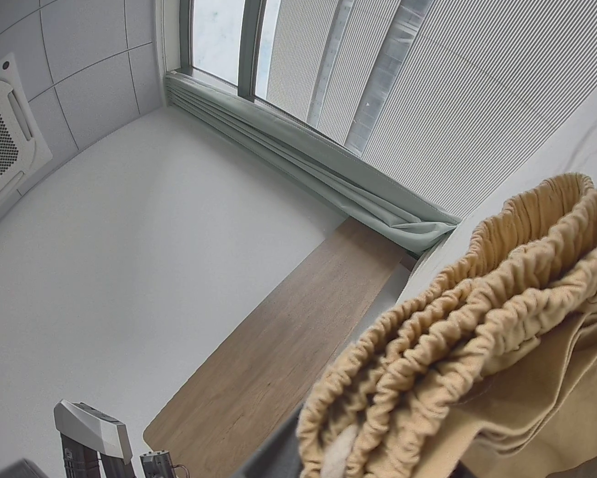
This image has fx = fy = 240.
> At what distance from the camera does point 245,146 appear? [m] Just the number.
1.591
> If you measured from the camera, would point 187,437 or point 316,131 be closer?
point 187,437
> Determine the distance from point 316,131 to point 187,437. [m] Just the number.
1.581
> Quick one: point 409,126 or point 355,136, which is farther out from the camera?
point 355,136
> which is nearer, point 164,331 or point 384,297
point 164,331
